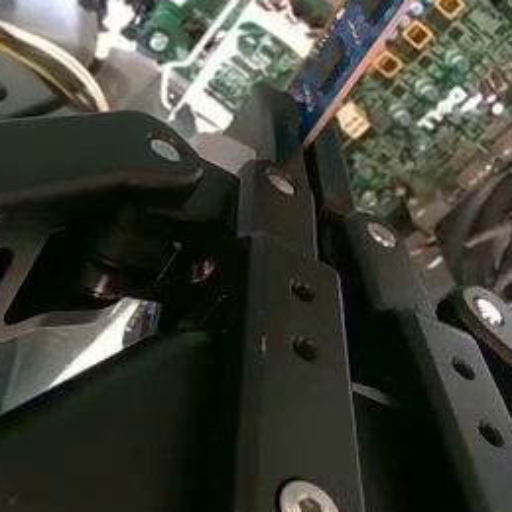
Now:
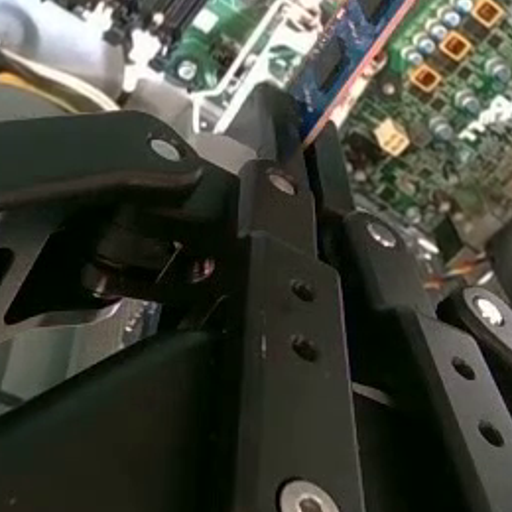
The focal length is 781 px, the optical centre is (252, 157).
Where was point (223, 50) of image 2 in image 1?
[194, 24]
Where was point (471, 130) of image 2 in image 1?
[429, 119]
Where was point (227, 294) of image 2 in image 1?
on the gripper
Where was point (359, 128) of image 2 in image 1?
hidden
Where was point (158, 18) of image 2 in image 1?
out of view
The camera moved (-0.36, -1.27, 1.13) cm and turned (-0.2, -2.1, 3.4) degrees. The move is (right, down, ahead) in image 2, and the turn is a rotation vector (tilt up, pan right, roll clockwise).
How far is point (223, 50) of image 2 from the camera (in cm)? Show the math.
In image 1: (194, 24)
Lens distortion: small
Corrected for the turn = (194, 24) rotated by (0.2, 2.1, -3.4) degrees = (215, 24)
Disparity in y = 24 − 50 = -26 px
Pixels from centre = 24 − 157 = -133 px
Depth = (focal length × move down − pixels from centre × move ahead) / disparity = (781 × (-1.27) − (-133) × 1.13) / (-26) = (-991.87 − (-150.29)) / (-26) = -841.58 / (-26) = 32.4 cm
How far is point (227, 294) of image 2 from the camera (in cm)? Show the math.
In image 1: it moves with the camera, so can't triangulate
Depth ≈ 9.3 cm
